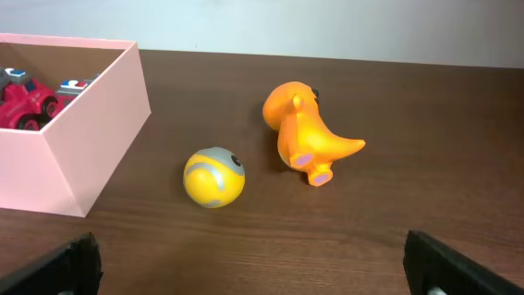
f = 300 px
* **spatial distance the orange dinosaur at (307,132) to the white-walled box at (90,132):** 207 mm
* **the yellow ball real width:** 55 mm
